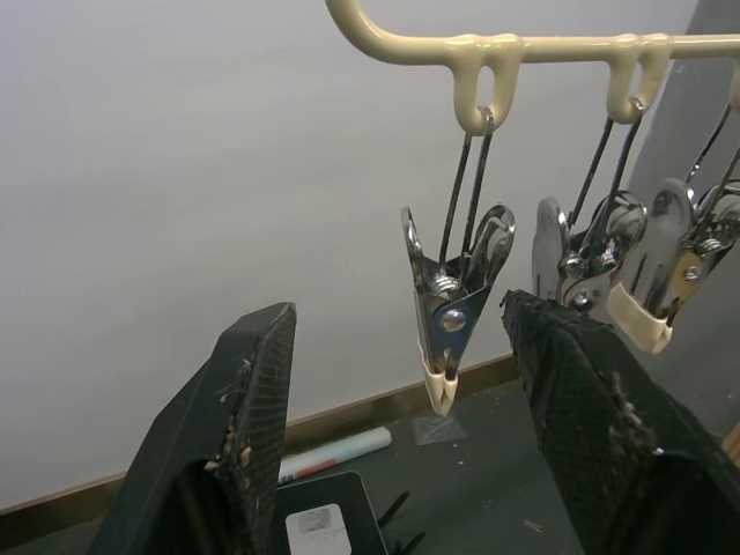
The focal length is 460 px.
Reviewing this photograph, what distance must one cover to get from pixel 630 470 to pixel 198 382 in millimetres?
63

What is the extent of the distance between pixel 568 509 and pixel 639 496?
0.065 feet

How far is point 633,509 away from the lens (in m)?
0.06

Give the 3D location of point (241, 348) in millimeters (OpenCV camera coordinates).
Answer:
(-21, 13, 75)

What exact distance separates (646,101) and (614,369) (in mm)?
127

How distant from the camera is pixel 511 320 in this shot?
0.10 metres

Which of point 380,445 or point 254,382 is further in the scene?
point 380,445

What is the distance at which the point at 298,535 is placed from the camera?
2.882 ft

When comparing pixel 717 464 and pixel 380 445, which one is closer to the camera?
pixel 717 464

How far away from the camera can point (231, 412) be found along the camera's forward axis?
0.208ft

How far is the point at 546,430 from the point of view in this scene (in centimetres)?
8.6

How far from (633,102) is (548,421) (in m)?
0.12

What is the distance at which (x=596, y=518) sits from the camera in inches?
2.69

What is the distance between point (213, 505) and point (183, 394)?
17 mm

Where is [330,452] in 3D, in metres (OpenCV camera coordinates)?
(-0.083, 0.403, 1.006)

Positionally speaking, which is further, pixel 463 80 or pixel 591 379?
pixel 463 80

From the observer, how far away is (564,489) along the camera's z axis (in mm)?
78

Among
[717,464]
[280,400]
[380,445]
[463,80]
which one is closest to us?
[717,464]

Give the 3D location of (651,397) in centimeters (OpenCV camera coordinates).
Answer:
(4.1, 1.8, 6.4)

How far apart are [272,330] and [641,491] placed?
61 mm

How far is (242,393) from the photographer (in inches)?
2.63

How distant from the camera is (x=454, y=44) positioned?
12.8cm

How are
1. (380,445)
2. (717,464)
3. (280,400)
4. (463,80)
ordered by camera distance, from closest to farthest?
1. (717,464)
2. (280,400)
3. (463,80)
4. (380,445)
